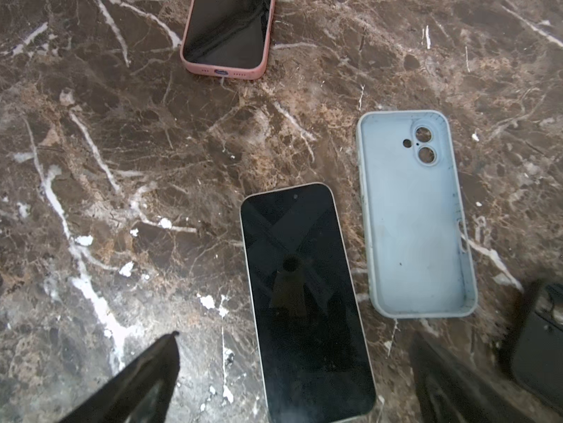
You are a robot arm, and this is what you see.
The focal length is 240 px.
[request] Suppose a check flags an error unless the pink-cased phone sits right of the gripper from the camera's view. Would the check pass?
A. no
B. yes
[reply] A. no
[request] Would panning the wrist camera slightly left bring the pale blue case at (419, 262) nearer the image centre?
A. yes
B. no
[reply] B. no
